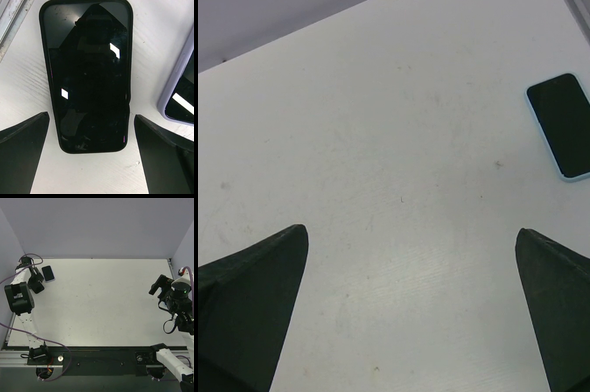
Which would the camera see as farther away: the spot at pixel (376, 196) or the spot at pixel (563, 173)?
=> spot at pixel (376, 196)
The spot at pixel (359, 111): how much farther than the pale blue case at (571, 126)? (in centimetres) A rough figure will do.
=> 12
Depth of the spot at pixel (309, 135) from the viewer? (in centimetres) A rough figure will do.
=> 57
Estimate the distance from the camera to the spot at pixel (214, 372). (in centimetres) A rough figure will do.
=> 8
